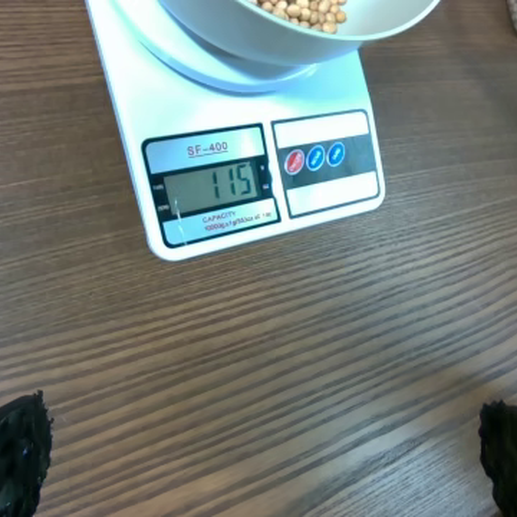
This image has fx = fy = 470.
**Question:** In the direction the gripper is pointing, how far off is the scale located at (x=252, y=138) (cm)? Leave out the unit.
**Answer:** 18.5

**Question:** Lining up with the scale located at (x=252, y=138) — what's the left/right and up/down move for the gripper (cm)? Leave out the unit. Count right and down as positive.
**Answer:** -1.4, -2.0

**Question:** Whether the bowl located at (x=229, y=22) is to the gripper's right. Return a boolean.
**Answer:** false

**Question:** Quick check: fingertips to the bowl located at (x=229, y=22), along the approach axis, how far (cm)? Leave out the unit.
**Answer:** 13.6

